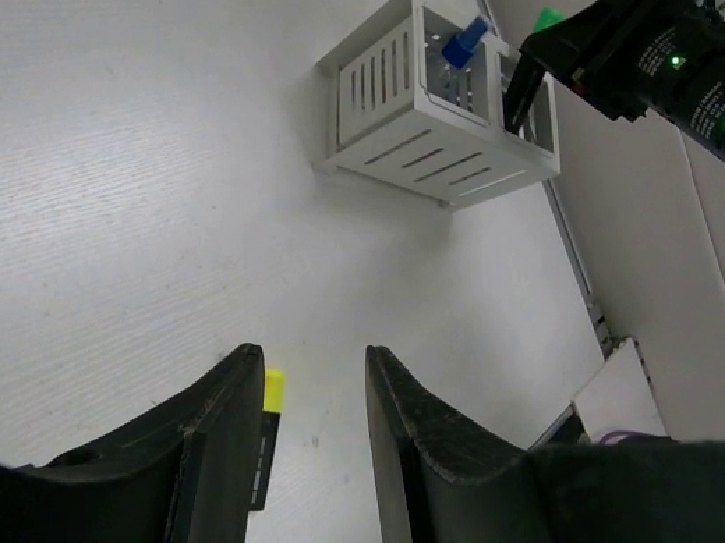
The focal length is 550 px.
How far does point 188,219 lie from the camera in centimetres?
40.9

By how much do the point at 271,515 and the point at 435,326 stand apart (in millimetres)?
248

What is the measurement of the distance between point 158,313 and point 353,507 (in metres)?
0.232

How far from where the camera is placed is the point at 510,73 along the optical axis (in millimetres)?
502

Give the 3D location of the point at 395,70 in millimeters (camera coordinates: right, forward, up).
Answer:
(25, 435, 157)

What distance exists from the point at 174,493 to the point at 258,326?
368 mm

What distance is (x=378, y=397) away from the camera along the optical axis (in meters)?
0.108

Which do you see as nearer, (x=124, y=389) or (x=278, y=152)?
(x=124, y=389)

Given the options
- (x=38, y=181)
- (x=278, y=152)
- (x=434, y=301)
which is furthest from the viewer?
(x=434, y=301)

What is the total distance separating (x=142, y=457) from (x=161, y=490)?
1.2 cm

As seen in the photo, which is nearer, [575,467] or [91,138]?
[575,467]

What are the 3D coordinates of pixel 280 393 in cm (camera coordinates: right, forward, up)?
(-6.3, 41.5, -9.4)

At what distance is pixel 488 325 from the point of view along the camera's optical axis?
61.4 cm

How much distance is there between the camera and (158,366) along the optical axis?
0.373m

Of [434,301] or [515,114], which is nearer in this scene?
[515,114]

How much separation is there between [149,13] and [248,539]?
1.339 ft

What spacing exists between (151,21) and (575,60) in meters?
0.321

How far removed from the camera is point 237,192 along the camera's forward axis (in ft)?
1.444

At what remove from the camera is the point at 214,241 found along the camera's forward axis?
1.373ft

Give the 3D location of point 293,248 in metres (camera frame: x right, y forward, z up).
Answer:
(-0.059, 0.465, 0.019)

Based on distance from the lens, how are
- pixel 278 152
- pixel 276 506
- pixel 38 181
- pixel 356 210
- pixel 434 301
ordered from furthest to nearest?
pixel 434 301, pixel 356 210, pixel 278 152, pixel 276 506, pixel 38 181

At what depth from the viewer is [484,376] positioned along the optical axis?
0.593 m

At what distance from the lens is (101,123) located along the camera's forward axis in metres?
0.380
